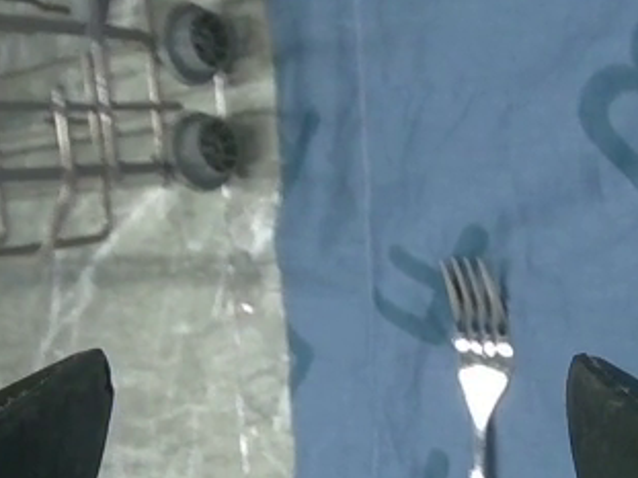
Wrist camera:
Prompt: Could you work out the distance between pixel (x=197, y=200) and pixel (x=444, y=353) (inches)? Tell me briefly.
Response: Somewhere around 5.9 inches.

Prompt: Could you work out the distance between pixel (x=442, y=253) and pixel (x=42, y=263) (inches)? Tell me briefly.
Response: Somewhere around 10.8 inches.

Prompt: Could you work out the distance between pixel (x=15, y=413) and pixel (x=604, y=103) (inches)? Tell me briefly.
Response: Somewhere around 8.5 inches.

Prompt: What's the distance to pixel (x=444, y=353) from the camera position (inches)? Tell me briefly.
Response: Maybe 12.4 inches.

Prompt: Which is closer: pixel (x=197, y=200), pixel (x=604, y=103)? Tell me briefly.
Response: pixel (x=604, y=103)

Prompt: Please report the distance between the lens and pixel (x=42, y=263). I need it in inches. Tell me briefly.
Response: About 19.1 inches from the camera.

Prompt: camera distance: pixel (x=277, y=403) less than pixel (x=15, y=413)?
Response: no

Prompt: Given 8.9 inches, is pixel (x=442, y=253) nearer the camera than that?
Response: no

